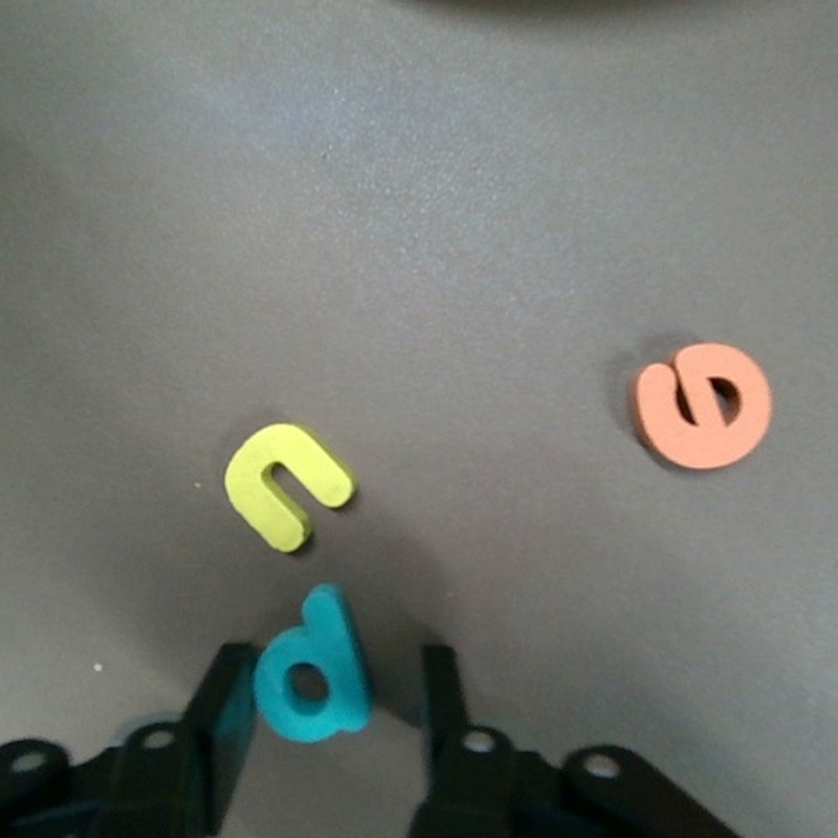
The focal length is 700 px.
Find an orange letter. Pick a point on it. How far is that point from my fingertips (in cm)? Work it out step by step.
Where the fingertips would meet: pixel (338, 687), depth ~ 16.4 cm
Orange letter: pixel (702, 403), depth ~ 14.1 cm
Forward = object depth - fingertip depth = 14.1 - 16.4 = -2.3 cm
Right of the fingertips ~ 7.5 cm
Down from the fingertips ~ -6.6 cm
Total distance = sqrt(forward**2 + right**2 + down**2) = sqrt((-2.3)**2 + 7.5**2 + (-6.6)**2) = 10.3 cm
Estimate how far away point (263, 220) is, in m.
0.155
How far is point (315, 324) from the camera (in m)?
0.155
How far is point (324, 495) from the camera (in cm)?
14.9
